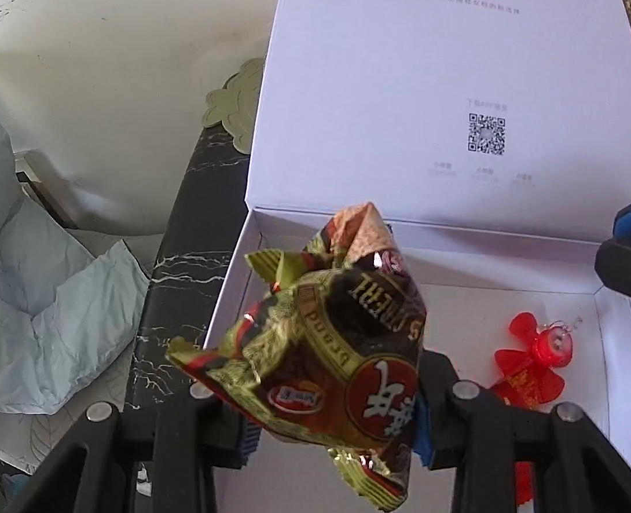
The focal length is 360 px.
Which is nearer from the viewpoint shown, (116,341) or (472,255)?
(472,255)

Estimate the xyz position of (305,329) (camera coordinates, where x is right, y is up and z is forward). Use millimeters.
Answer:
(-2, -14, 65)

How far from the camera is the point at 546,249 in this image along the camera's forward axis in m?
0.156

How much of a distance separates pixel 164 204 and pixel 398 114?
0.559 meters

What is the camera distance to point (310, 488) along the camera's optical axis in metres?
0.150

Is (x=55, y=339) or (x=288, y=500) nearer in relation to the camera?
(x=288, y=500)

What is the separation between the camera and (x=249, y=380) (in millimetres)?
62

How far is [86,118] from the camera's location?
43.5 cm

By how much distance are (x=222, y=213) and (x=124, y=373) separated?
38.3 centimetres

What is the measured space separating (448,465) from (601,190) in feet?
0.530

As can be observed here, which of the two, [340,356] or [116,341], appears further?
[116,341]

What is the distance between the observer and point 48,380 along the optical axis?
0.399 m

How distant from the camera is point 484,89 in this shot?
146 mm

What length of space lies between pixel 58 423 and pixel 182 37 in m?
0.587

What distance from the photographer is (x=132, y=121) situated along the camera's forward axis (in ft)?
1.459

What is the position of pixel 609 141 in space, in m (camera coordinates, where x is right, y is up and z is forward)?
(0.159, 0.059, 0.135)

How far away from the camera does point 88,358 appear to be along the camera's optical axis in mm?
433
